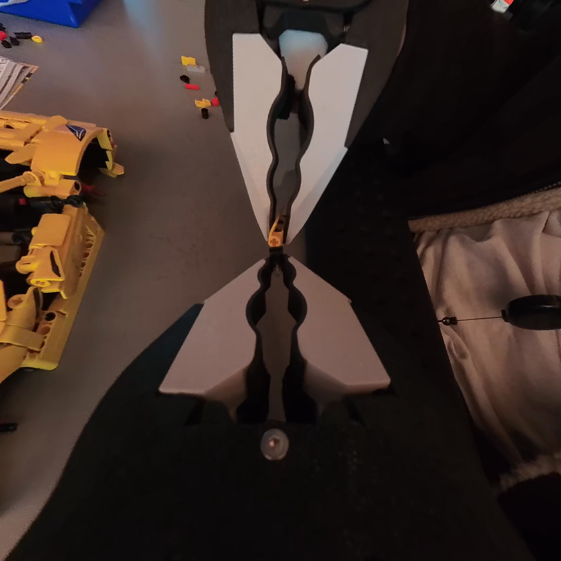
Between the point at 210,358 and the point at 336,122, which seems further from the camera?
the point at 336,122

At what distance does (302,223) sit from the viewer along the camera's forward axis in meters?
0.148

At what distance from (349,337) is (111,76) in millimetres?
391

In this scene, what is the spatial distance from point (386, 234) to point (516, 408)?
158 millimetres

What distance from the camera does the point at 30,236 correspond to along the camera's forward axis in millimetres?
135

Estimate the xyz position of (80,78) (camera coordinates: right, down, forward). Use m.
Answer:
(-0.224, -0.227, 0.264)

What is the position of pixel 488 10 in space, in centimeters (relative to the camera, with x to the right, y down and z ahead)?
(17.1, -22.2, 19.3)

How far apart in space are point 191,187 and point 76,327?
14.5 cm

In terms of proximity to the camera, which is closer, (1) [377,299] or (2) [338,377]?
(2) [338,377]

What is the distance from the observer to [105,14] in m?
0.336

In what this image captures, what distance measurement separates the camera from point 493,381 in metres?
0.179

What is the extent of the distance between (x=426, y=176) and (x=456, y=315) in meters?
0.159

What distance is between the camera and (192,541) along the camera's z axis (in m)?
0.038

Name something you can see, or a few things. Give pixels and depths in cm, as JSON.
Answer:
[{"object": "grey table", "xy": [151, 181], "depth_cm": 21.7}, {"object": "black reel", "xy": [534, 312], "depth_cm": 15.2}, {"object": "booklet", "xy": [12, 74], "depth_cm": 24.2}, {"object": "small black pin", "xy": [275, 250], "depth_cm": 13.9}, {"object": "yellow car model", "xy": [45, 243], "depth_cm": 13.1}, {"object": "blue box", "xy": [45, 12], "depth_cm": 29.2}]

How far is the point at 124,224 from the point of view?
0.631 ft

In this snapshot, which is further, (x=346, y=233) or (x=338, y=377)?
(x=346, y=233)

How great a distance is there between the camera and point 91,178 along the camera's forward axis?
20.6 cm

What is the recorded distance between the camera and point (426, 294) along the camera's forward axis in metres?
0.186
